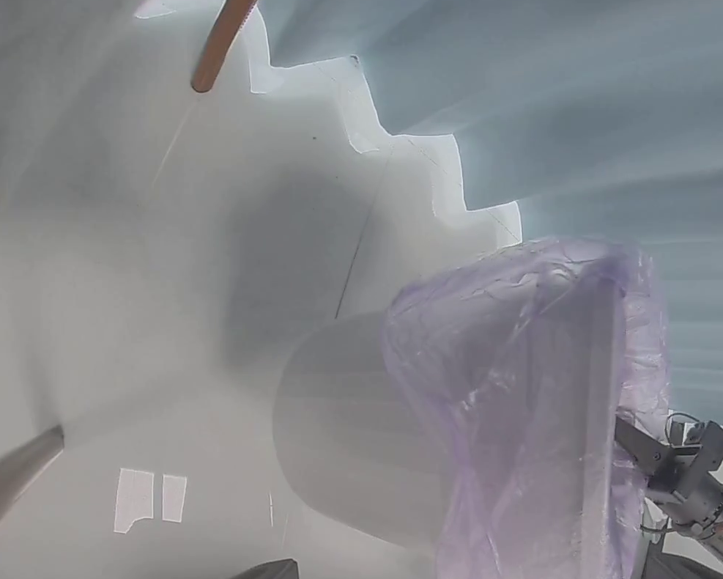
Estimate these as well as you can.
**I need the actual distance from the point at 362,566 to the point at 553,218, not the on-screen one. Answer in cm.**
About 72.2 centimetres apart.

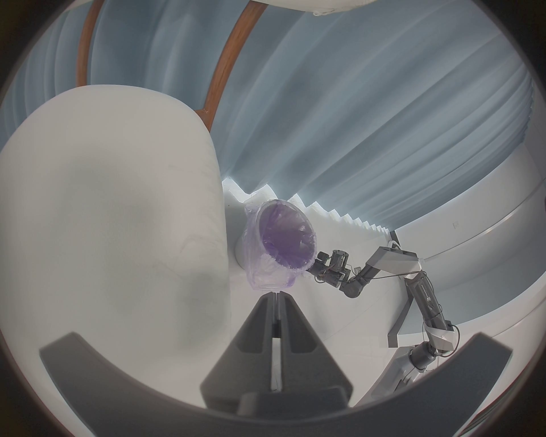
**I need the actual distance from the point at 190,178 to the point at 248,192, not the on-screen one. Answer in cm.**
About 57.0 centimetres apart.

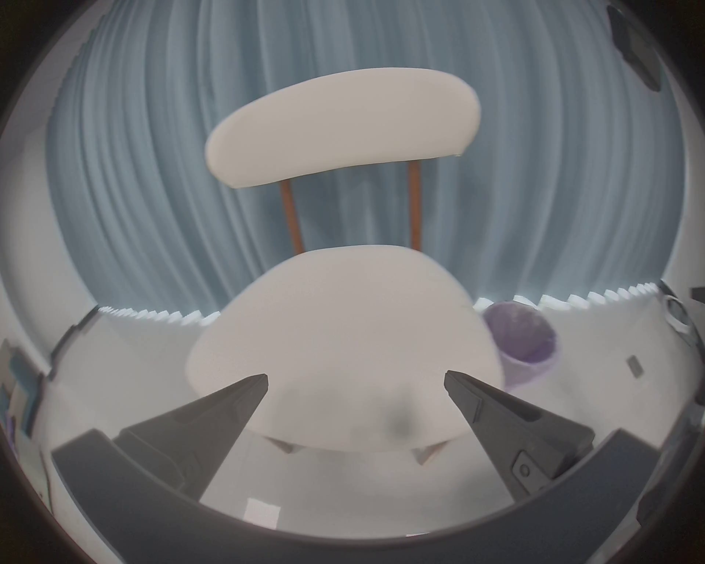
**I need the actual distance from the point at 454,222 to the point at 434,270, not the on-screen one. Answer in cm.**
About 39.6 centimetres apart.

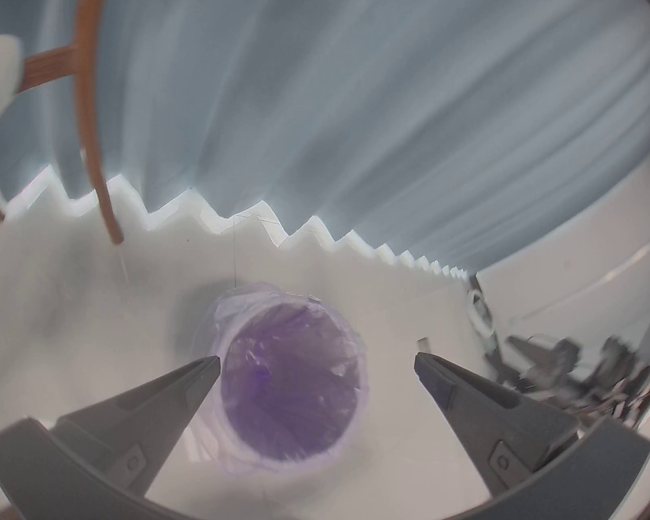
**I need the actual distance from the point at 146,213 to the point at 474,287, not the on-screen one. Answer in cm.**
About 247.0 centimetres apart.

